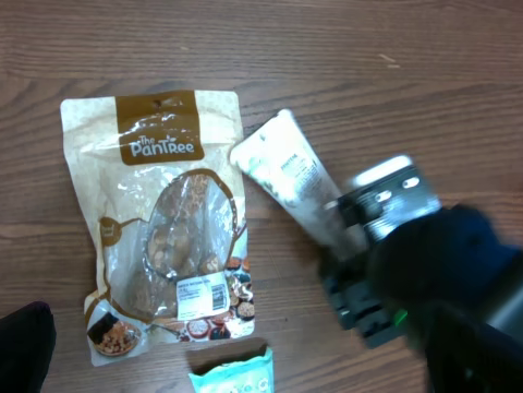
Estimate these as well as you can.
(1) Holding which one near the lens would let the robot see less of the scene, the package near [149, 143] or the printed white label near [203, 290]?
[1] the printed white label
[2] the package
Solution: [2] the package
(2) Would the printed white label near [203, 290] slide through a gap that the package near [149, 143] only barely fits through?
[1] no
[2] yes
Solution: [2] yes
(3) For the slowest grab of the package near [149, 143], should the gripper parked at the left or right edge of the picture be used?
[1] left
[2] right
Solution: [2] right
